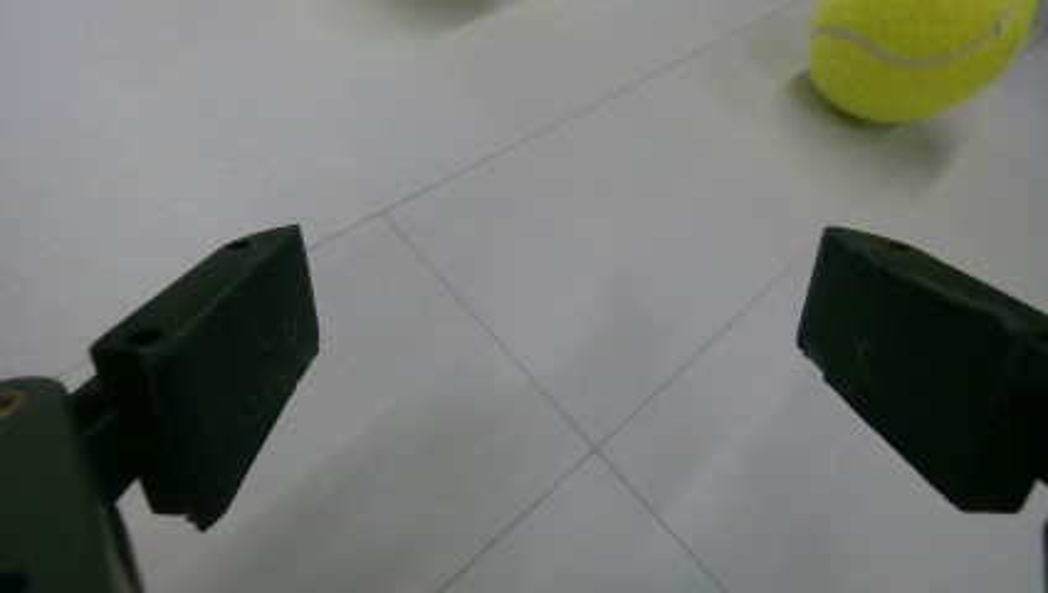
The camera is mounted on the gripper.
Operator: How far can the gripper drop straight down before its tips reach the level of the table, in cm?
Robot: Roughly 4.0 cm
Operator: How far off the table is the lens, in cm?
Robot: Roughly 12.6 cm
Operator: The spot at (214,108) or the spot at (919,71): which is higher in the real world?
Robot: The spot at (919,71)
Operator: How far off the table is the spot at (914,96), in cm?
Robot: Roughly 2.5 cm
